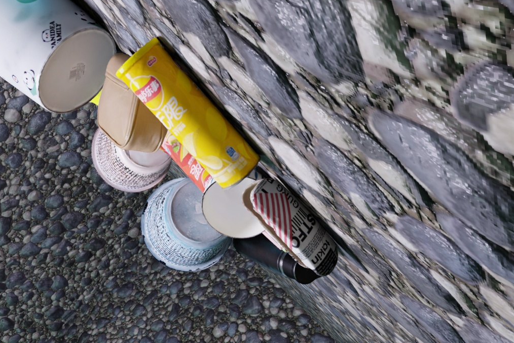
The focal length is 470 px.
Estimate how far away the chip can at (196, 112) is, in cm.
62.0
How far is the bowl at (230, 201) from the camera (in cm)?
74.0
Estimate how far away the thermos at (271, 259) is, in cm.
99.3
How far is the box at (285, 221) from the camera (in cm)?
67.5
